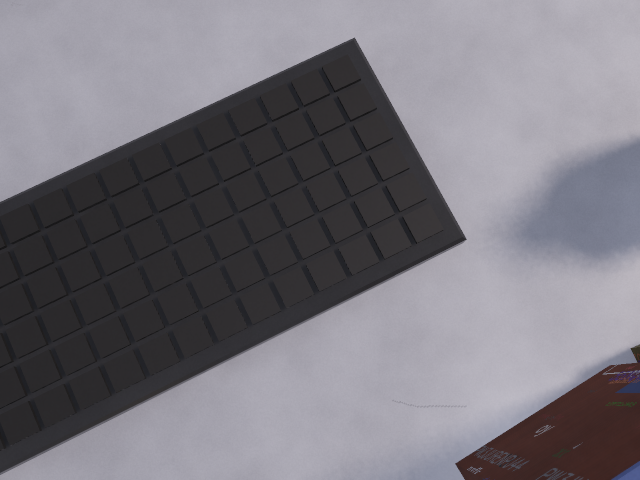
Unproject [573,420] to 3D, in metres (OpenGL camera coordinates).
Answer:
(0.109, -0.078, -0.312)

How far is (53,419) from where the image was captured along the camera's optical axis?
0.361 m

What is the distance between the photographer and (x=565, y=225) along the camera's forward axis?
0.398 meters

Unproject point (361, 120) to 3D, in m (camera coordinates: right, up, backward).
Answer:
(0.023, 0.065, -0.396)

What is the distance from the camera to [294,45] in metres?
0.421

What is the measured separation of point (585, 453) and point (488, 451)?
0.102 meters

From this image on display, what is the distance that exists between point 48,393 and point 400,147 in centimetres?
22.2

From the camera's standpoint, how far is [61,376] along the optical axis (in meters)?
0.367

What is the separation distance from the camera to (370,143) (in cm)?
39.0

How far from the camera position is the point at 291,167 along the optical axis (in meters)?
0.391

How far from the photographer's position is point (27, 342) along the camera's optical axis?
36.9 cm

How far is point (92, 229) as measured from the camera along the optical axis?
0.381 meters

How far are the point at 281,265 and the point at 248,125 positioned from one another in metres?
0.079

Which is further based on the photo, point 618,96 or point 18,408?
point 618,96

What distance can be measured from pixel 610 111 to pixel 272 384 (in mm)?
243

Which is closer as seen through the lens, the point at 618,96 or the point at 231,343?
the point at 231,343
